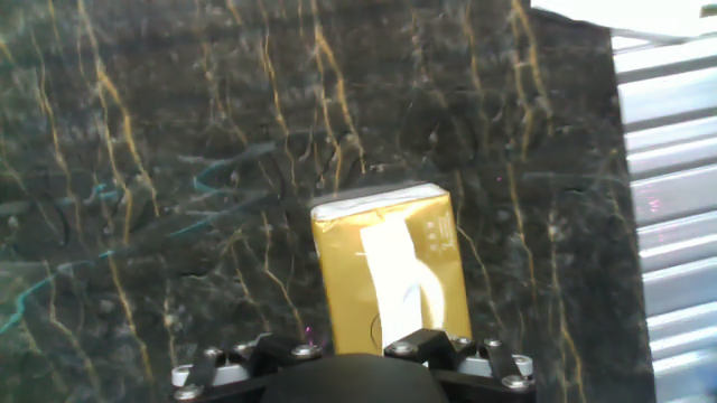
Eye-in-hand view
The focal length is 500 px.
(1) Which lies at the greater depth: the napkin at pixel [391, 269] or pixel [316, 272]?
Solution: pixel [316, 272]
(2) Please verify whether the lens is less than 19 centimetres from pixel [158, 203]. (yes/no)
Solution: no
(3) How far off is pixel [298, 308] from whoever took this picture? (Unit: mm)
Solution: 376 millimetres
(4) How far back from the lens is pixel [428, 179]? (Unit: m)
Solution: 0.379 metres
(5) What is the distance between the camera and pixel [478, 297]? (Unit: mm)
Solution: 395 millimetres
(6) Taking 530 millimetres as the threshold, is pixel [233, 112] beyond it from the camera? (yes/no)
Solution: no
